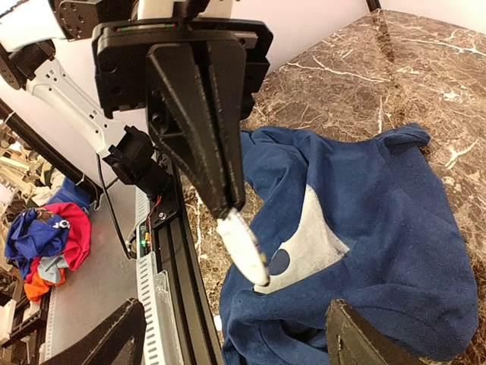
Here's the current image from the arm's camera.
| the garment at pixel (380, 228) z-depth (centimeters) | 23.1 |
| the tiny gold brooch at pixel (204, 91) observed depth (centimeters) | not in view |
